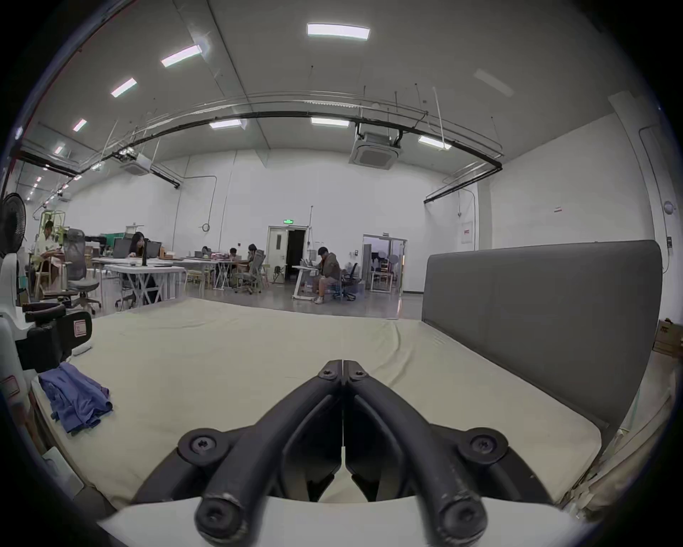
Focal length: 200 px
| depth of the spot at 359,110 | 13.8 feet |
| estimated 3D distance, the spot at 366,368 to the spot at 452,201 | 29.0 feet |
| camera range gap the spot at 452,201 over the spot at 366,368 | 22.0 feet |
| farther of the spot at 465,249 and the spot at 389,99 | the spot at 465,249 |
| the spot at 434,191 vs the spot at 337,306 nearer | the spot at 337,306 |
